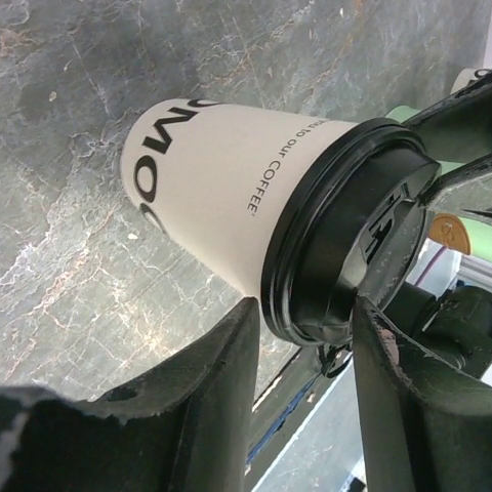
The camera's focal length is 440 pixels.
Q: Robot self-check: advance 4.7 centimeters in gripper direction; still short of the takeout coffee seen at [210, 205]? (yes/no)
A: No
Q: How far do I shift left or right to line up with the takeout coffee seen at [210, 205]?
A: Left by 3.3 centimeters
